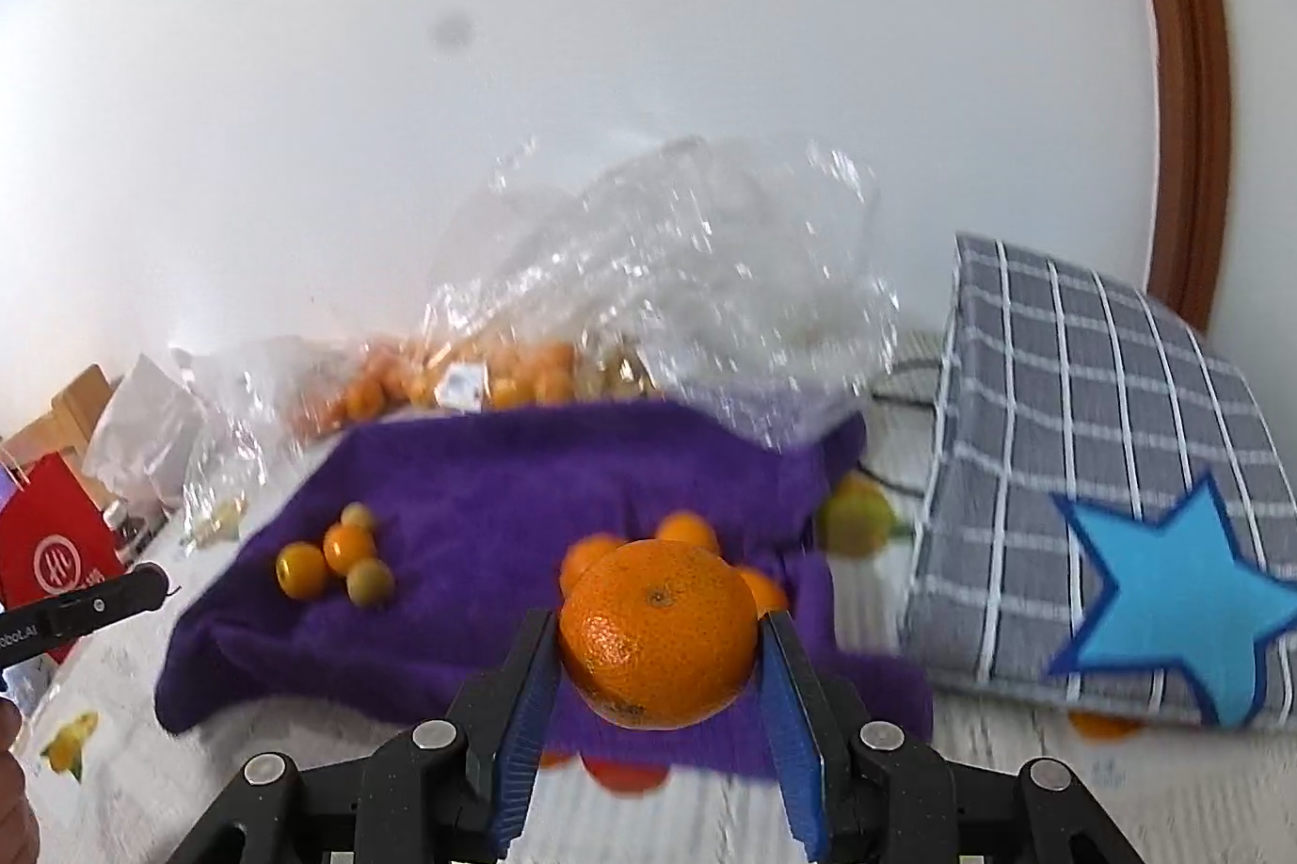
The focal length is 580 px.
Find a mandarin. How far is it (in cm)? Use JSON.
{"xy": [659, 633], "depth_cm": 10.2}
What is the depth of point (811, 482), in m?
0.268
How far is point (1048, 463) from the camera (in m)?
0.257
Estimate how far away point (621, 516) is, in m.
0.317
